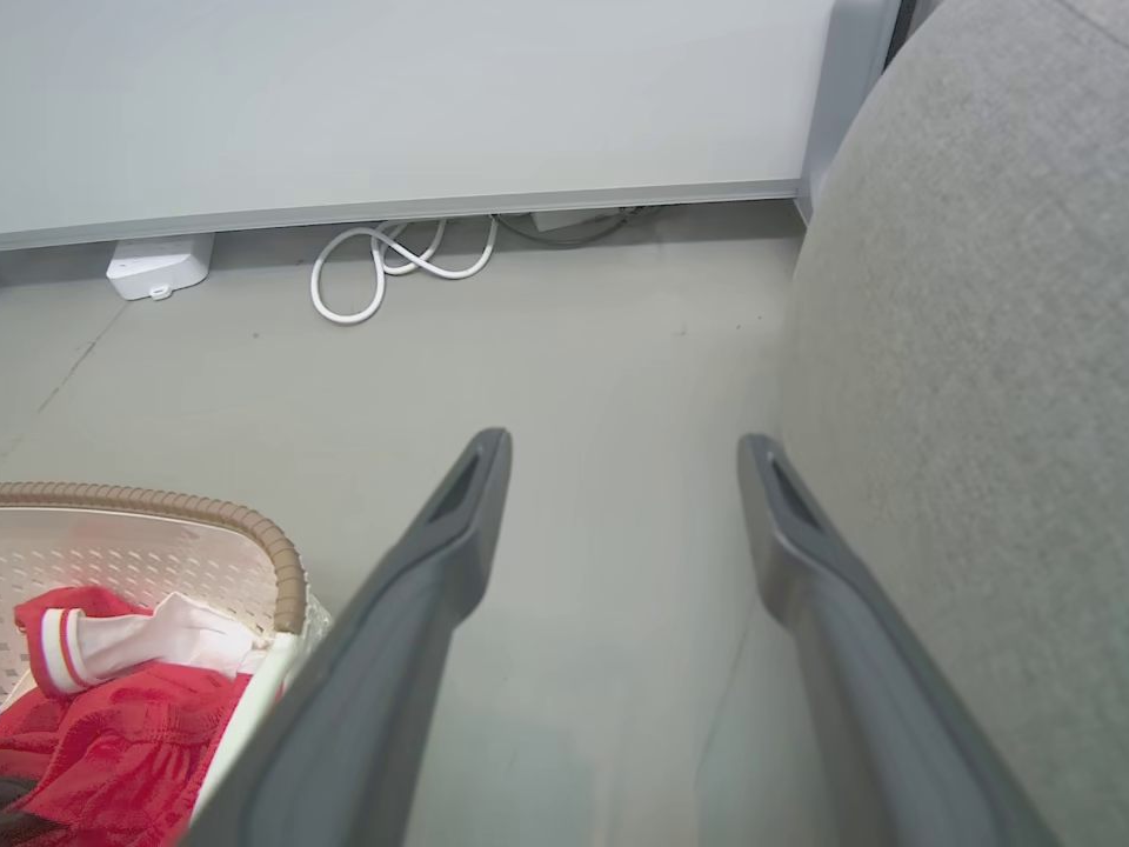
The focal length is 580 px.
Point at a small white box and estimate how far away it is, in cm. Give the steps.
Location: (155, 265)
Opposite edges: (106, 273), (207, 264)
Size in the image = √((207 − 106)² + (273 − 264)²) = 101 px
Physical size ≈ 10.3 cm
Distance from the camera = focal length × physical size ÷ size in the image = 580 × 10.3 ÷ 101 = 59.1 cm
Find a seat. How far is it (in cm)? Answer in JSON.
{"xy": [1116, 354], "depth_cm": 10.7}
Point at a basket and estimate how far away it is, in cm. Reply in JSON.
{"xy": [234, 518], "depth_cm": 26.1}
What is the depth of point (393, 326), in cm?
57.2
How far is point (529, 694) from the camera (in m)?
0.359
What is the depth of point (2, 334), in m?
0.593
